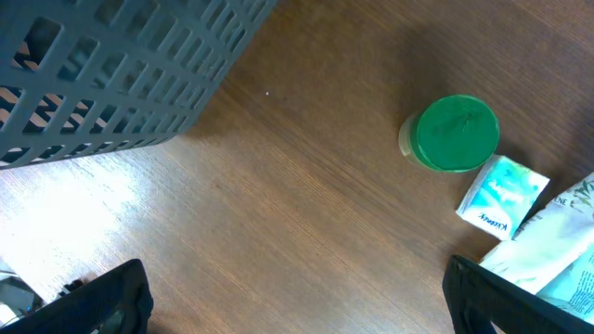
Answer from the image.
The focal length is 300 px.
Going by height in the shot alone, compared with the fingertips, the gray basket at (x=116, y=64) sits higher.
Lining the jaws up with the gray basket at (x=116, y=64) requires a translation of 0.11 m left and 0.05 m up.
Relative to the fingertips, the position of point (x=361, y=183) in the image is higher.
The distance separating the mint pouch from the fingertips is 0.29 m.
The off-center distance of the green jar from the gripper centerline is 0.13 m right.
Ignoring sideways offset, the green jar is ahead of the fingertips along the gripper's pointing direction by 0.17 m.
